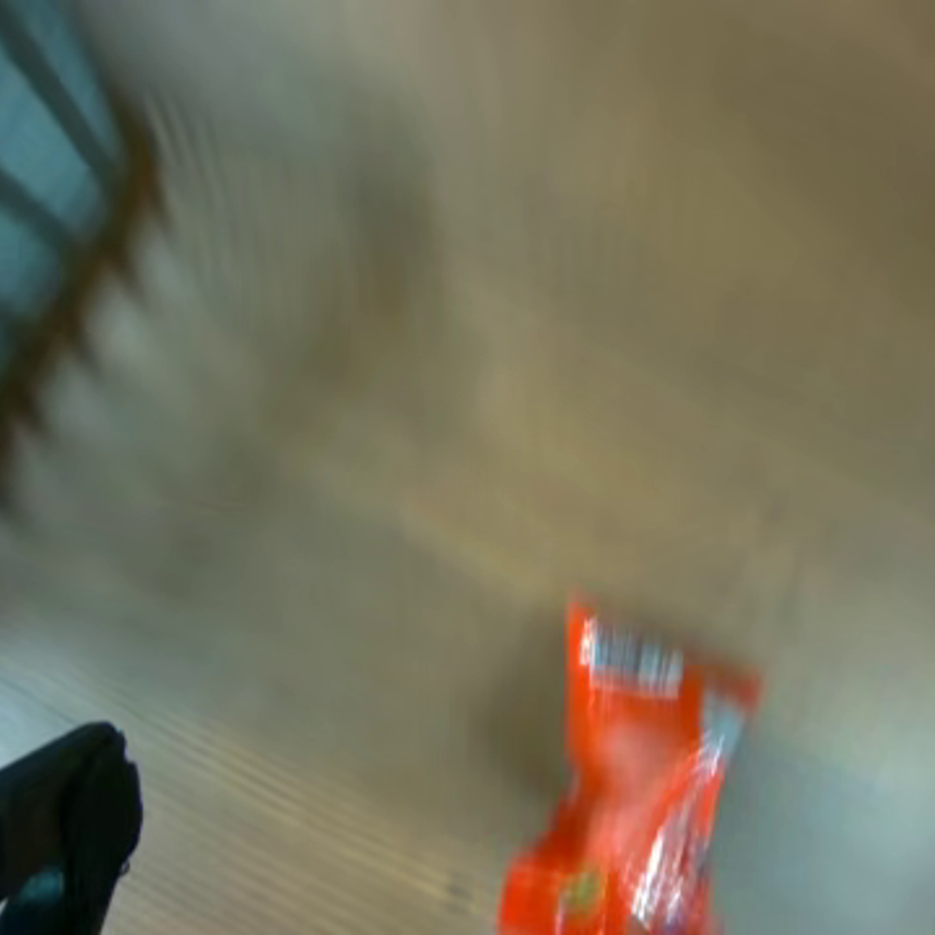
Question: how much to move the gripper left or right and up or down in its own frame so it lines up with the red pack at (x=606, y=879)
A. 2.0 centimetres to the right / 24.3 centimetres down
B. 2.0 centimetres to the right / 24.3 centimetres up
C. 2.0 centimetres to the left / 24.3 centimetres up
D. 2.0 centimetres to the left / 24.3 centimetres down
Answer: A

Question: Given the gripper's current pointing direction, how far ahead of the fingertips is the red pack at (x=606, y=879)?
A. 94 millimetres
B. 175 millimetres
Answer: B

